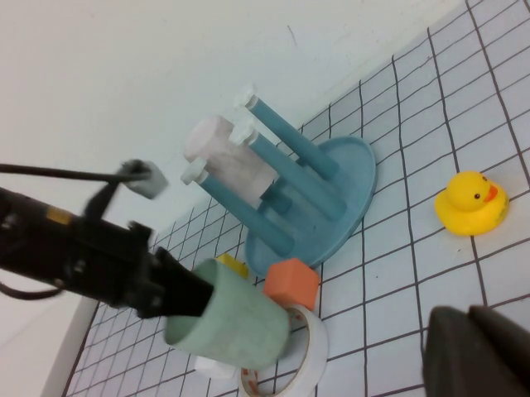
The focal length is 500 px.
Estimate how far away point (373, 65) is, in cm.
56.9
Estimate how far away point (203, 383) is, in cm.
46.9
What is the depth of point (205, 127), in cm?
46.4
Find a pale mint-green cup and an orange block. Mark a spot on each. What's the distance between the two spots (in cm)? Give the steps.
Pale mint-green cup: at (242, 330), depth ≈ 35.0 cm
Orange block: at (291, 281), depth ≈ 40.5 cm
Gap in the image plane ≈ 4.6 cm
Depth gap = 40.5 − 35.0 = 5.5 cm
Total distance = √(gap in the image plane² + depth gap²) = √(4.6² + 5.5²) = 7.2 cm
